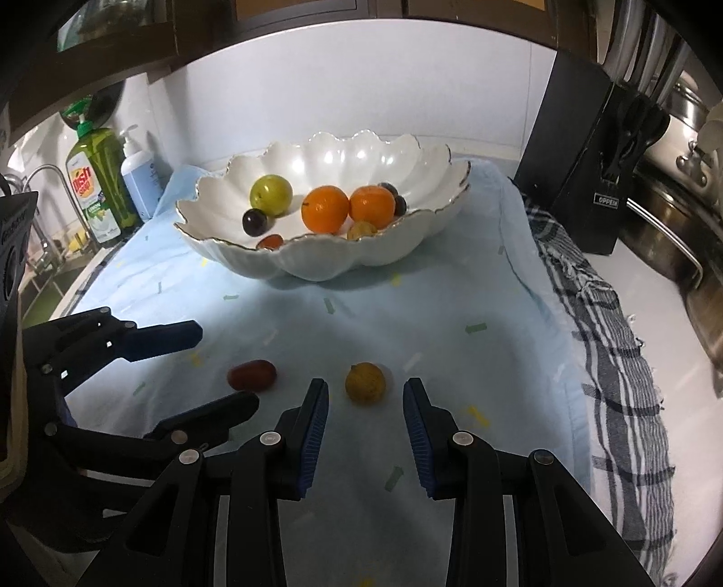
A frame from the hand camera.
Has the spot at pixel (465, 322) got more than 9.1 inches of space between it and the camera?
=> no
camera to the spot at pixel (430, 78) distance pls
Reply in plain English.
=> Around 10.6 inches.
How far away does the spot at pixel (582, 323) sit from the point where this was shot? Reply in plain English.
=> About 6.8 inches.
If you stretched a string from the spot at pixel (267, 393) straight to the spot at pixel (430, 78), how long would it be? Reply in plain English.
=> Just about 16.0 inches.
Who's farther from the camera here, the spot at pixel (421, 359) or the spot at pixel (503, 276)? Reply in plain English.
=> Probably the spot at pixel (503, 276).
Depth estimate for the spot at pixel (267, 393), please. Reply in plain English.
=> It's roughly 6.1 inches from the lens.
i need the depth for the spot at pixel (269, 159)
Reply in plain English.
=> 12.4 inches, roughly.
